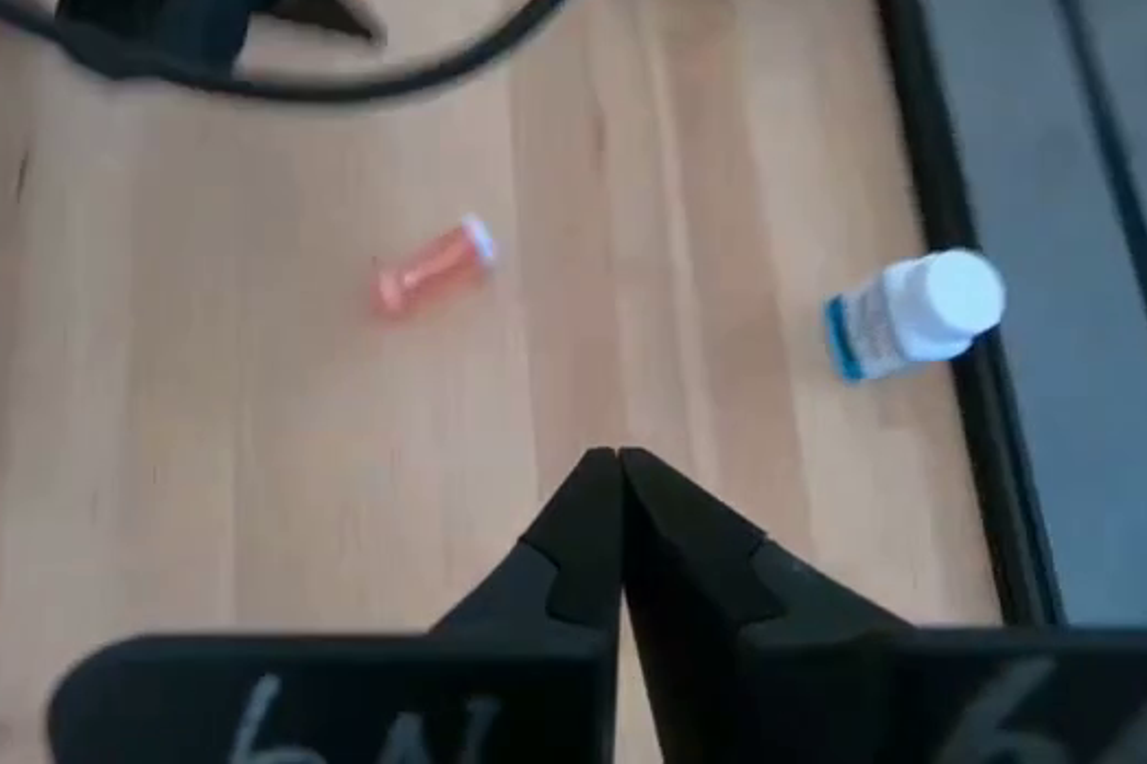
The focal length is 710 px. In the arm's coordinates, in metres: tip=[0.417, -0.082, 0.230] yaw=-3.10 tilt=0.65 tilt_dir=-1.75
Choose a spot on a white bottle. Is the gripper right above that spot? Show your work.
White bottle: pixel (913, 316)
Where the gripper would land: (485, 537)
Error right in the image ≈ 0.189 m
Error up in the image ≈ 0.097 m
Image right, in the arm's axes = (cos(yaw), sin(yaw)) = (cos(-3.10), sin(-3.10)) = (-0.999, -0.042)
Image up, in the arm's axes = (-sin(yaw), cos(yaw)) = (0.042, -0.999)
Move = error right · image right + error up · image up = 0.189 · (-0.999, -0.042) + 0.097 · (0.042, -0.999) = (-0.185, -0.105) m
Goal = tip + move = (0.417, -0.082) + (-0.185, -0.105) = (0.232, -0.187) m
Distance to move = √((-0.185)² + (-0.105)²) = 0.213 m
Lined up (within 0.02 m)? 0.213 ≥ 0.02, so no
